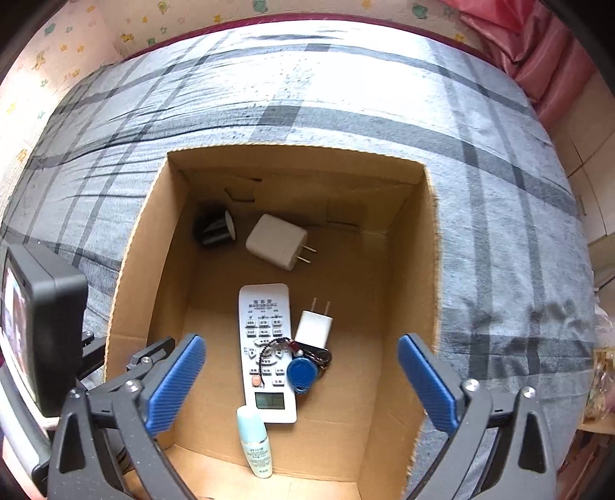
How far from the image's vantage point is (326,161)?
16.3 cm

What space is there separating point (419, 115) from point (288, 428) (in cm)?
47.3

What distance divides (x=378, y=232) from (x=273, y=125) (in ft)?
0.726

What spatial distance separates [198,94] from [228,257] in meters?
0.395

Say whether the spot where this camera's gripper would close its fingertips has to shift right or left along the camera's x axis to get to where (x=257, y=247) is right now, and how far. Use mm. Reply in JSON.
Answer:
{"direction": "left", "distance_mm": 46}

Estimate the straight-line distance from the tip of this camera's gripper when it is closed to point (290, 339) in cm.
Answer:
8.0

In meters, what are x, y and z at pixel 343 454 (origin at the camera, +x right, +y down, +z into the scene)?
(0.040, 0.191, 0.183)

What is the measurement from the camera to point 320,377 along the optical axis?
0.688ft

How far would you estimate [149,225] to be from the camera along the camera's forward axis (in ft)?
0.527

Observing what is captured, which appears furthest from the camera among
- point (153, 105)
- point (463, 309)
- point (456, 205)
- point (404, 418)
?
point (153, 105)

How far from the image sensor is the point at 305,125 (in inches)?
11.86

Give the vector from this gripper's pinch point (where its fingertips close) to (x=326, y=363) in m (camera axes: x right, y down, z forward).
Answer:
(0.021, 0.053, 0.077)

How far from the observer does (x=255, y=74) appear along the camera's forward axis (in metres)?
0.361

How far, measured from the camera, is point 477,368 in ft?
0.644

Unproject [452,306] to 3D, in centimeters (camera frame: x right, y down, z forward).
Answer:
(16.4, 4.4, 22.1)

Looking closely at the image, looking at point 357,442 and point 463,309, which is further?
point 463,309

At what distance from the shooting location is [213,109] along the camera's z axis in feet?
1.113

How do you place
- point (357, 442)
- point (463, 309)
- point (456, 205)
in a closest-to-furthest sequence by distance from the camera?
point (357, 442)
point (463, 309)
point (456, 205)

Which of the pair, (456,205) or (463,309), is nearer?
(463,309)

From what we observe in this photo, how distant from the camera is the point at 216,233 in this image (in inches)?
9.15

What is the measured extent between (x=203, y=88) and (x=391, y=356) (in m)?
0.575

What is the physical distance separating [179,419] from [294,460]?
136 mm

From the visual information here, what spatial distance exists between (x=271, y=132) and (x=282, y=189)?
6.30 inches

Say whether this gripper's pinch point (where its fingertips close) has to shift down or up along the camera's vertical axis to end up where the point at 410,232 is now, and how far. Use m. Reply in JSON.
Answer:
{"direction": "up", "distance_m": 0.064}

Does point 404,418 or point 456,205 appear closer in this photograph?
point 404,418

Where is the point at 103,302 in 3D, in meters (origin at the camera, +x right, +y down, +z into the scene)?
(-0.289, 0.052, 0.250)

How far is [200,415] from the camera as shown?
203 millimetres
